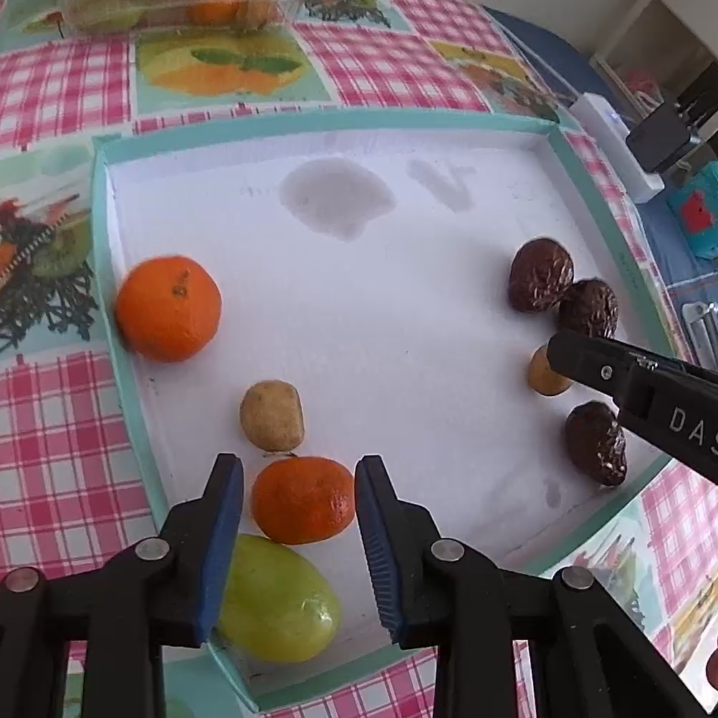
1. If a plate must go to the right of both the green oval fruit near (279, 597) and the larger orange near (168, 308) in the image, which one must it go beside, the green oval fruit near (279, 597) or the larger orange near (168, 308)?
The green oval fruit
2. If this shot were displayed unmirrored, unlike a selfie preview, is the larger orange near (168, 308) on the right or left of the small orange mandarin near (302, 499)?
Left
